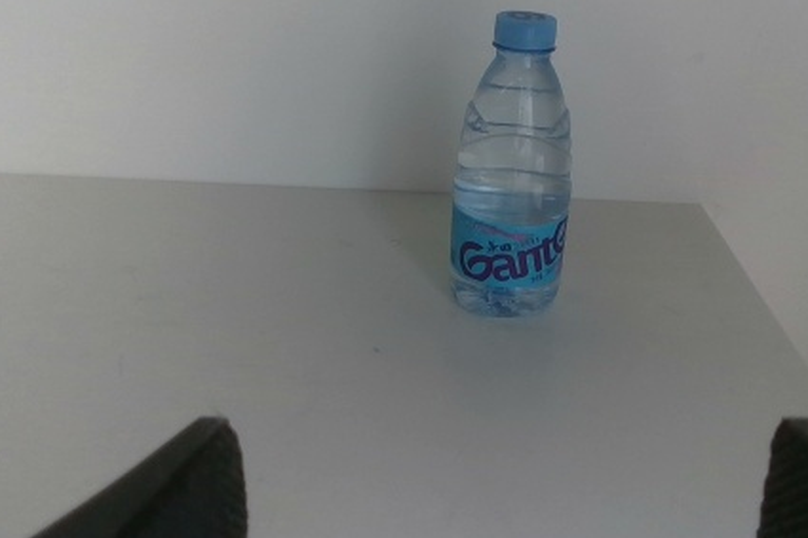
Distance from the claw tips to the bottle near column 512, row 172 is estimated at 361 mm.
